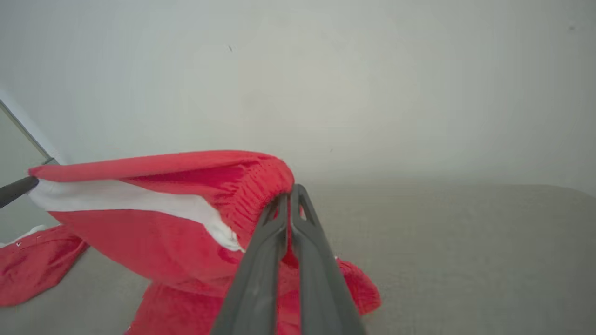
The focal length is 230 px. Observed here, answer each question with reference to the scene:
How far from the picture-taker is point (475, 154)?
1.428 feet

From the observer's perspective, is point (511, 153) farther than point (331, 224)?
Yes

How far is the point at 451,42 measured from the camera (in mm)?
346

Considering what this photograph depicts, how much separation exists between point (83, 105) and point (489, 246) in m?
0.928

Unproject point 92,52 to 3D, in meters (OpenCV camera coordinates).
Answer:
(-0.479, -0.270, 0.515)

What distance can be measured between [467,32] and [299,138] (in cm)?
34.9

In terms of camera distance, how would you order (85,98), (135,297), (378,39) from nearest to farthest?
(135,297), (378,39), (85,98)

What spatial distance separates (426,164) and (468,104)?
137 millimetres

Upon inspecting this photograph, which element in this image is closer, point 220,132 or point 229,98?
point 229,98

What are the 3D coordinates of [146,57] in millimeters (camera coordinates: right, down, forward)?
(-332, -242, 497)

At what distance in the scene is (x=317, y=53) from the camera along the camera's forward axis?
16.28 inches

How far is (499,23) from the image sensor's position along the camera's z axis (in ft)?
1.029

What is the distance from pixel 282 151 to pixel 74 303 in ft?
1.482

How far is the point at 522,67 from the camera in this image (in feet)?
1.097

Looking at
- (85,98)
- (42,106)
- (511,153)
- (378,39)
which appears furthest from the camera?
(42,106)

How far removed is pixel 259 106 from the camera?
51.3 cm

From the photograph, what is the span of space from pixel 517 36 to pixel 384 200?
0.312m

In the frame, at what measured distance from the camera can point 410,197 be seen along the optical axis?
373 mm

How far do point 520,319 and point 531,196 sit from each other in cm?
22.3

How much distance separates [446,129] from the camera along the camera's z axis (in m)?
0.425

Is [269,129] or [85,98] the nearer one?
[269,129]

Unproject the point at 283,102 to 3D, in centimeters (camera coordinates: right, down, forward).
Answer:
(-2.8, -13.7, 49.0)

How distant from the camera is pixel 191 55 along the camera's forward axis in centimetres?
48.1
